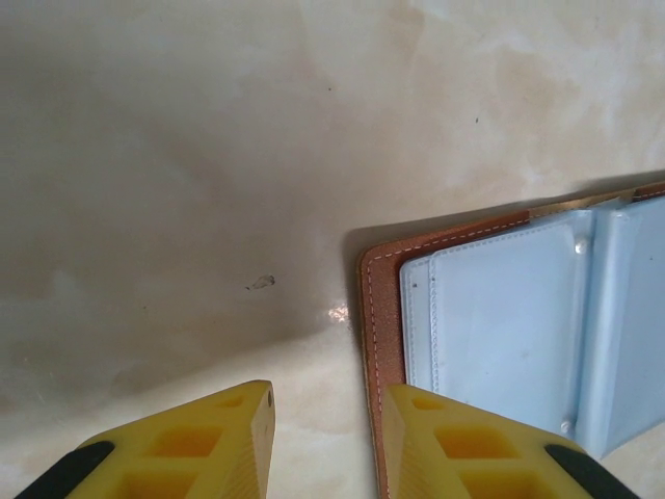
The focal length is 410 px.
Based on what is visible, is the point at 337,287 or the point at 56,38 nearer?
the point at 56,38

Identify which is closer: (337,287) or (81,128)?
(81,128)

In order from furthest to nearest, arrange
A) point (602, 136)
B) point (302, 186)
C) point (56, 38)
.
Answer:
point (602, 136) > point (302, 186) > point (56, 38)

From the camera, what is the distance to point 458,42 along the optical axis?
10.4 cm

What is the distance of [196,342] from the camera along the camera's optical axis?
0.102 metres

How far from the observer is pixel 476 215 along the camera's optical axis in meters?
0.120

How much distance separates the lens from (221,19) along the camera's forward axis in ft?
0.279

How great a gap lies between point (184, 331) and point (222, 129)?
49mm

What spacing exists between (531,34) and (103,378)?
0.142 meters

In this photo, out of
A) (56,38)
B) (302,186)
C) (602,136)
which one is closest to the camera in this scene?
(56,38)

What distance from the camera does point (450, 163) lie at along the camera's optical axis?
113mm

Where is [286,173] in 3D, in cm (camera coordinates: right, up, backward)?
(-0.9, 1.9, -9.8)

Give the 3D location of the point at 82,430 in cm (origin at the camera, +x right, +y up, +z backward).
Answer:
(-5.9, -4.3, -9.8)

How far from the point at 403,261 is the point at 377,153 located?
0.096ft

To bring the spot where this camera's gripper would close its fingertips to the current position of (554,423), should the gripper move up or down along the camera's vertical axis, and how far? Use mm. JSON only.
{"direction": "down", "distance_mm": 27}

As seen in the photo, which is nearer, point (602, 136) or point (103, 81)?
point (103, 81)

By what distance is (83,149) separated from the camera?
83 mm

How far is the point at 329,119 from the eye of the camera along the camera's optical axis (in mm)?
98

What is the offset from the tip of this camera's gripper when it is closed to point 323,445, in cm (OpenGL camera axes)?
(-0.1, -2.4, -3.0)

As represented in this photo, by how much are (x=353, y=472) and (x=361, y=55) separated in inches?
4.82

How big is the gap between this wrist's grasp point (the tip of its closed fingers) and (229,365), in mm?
29

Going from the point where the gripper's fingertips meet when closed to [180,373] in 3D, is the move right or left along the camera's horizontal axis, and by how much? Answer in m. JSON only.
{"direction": "left", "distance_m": 0.037}

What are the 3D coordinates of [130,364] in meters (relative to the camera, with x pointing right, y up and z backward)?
(-0.047, -0.027, -0.098)

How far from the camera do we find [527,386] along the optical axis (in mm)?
133

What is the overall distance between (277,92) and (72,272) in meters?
0.060

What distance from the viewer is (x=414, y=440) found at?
0.065 m

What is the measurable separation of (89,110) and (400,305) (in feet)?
0.284
